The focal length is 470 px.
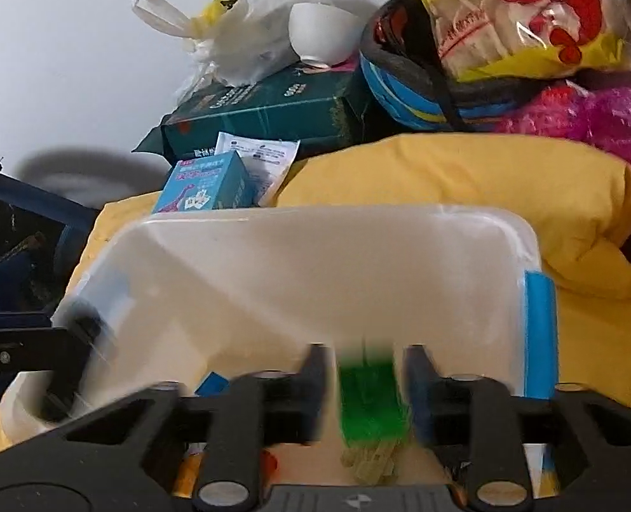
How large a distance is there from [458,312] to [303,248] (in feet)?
0.322

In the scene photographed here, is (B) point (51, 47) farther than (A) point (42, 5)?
Yes

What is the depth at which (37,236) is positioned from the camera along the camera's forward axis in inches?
34.24

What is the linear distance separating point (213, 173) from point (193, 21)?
0.602 ft

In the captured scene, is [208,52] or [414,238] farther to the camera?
[208,52]

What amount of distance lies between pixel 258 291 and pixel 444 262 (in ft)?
0.421

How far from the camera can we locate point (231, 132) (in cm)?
54.9

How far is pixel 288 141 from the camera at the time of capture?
0.503 metres

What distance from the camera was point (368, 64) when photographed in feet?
1.525

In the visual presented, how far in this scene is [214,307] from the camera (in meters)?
0.336

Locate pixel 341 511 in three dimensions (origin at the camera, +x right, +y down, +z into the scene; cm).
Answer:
(0.3, 3.3, 5.4)

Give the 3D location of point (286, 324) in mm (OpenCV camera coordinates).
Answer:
(-20, 48, 329)

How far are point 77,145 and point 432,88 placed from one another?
2.600 ft

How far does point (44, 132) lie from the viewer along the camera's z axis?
2.964 feet

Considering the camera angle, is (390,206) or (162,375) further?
(162,375)

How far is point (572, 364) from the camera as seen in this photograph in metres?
0.271

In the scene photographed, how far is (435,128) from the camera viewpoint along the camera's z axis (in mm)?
468

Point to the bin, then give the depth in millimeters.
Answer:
(308, 225), 262 millimeters
